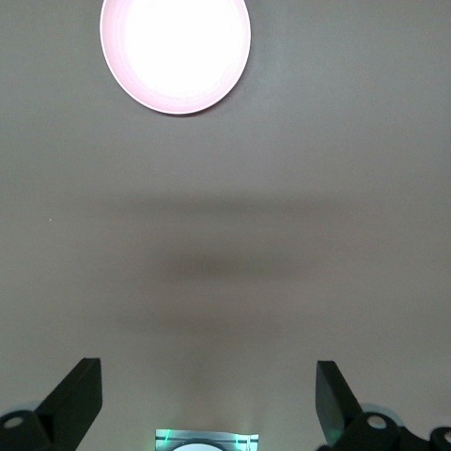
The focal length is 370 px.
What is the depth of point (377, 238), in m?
0.576
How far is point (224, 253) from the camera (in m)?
0.585
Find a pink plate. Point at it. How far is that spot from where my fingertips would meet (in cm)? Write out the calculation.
Where the fingertips would meet: pixel (210, 367), depth ≈ 16.4 cm
Pink plate: pixel (177, 54), depth ≈ 49.3 cm
Forward = object depth − fingertip depth = 49.3 − 16.4 = 32.9 cm
Right of the fingertips ≈ -6.6 cm
Down from the fingertips ≈ -30.1 cm
Distance = √(forward² + right² + down²) = √(32.9² + (-6.6)² + (-30.1)²) = 45.1 cm
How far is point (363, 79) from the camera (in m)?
0.508
